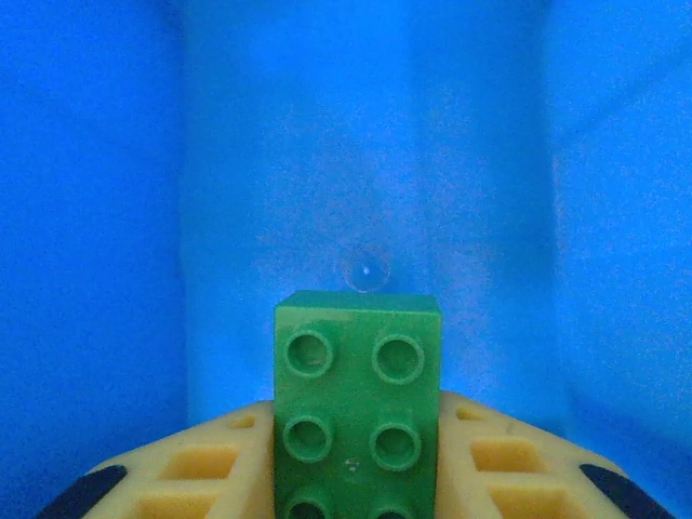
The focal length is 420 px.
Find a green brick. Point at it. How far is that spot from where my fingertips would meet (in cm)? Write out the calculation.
Where the fingertips would meet: at (352, 419), depth ≈ 9.3 cm
Green brick: at (357, 356), depth ≈ 7.7 cm
Ahead = object depth - fingertip depth = 7.7 - 9.3 = -1.6 cm
Right of the fingertips ≈ 0.1 cm
Down from the fingertips ≈ -1.8 cm
Total distance = √(ahead² + right² + down²) = √((-1.6)² + 0.1² + (-1.8)²) = 2.4 cm
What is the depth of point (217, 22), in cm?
15.0
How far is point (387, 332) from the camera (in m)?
0.07
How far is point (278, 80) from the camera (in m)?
0.15
